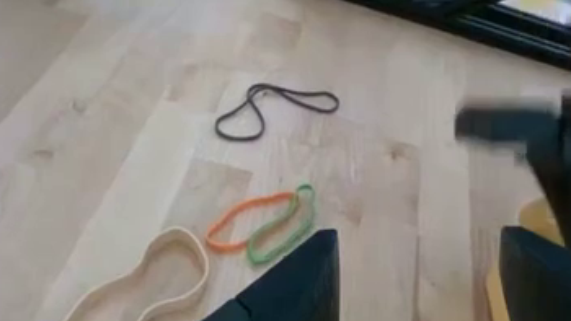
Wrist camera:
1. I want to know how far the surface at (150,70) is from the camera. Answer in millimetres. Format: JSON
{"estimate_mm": 489}
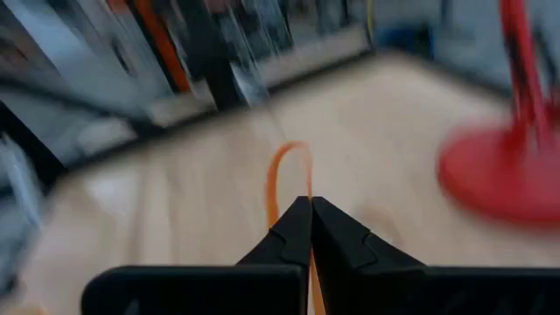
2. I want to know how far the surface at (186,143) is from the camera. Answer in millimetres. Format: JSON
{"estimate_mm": 500}
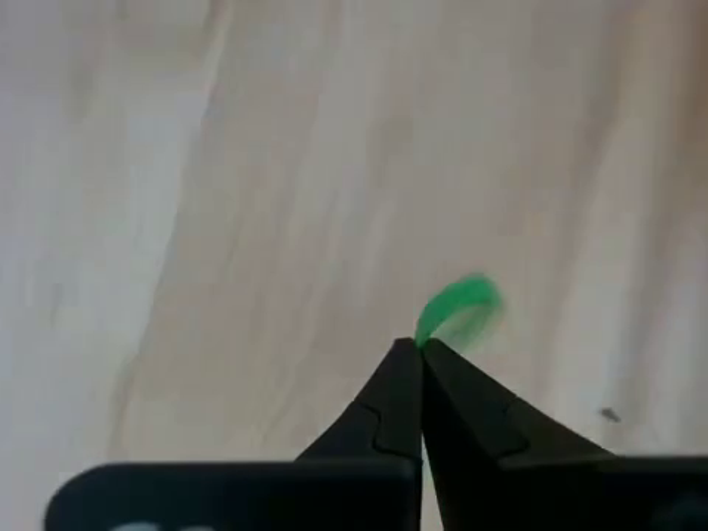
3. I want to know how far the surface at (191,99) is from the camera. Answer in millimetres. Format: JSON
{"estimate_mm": 210}
